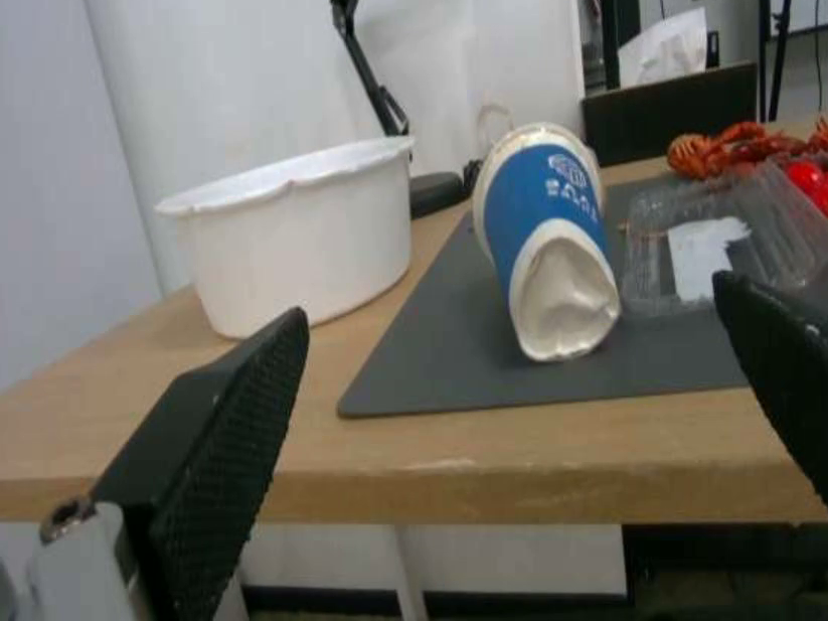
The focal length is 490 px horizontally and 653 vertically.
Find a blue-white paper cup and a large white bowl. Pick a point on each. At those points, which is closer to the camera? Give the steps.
Blue-white paper cup: pixel (538, 194), depth ≈ 28.1 cm
Large white bowl: pixel (307, 229), depth ≈ 37.2 cm
Compare the depths: 28.1 < 37.2
Closer: blue-white paper cup
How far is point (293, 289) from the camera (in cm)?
38.6
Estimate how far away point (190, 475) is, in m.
0.073
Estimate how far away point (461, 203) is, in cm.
70.6
